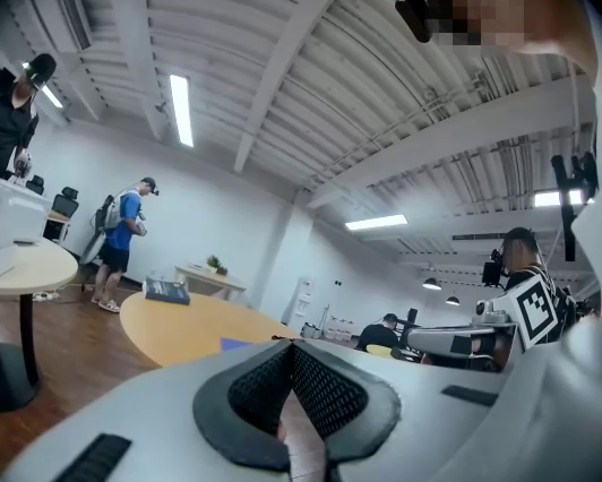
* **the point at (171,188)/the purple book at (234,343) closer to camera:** the purple book at (234,343)
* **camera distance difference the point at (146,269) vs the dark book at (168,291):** 5.2 feet
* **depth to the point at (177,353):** 1.3 feet
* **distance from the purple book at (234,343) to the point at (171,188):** 10.7 feet
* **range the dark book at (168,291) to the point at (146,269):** 8.4 feet
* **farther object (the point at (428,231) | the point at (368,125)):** the point at (428,231)
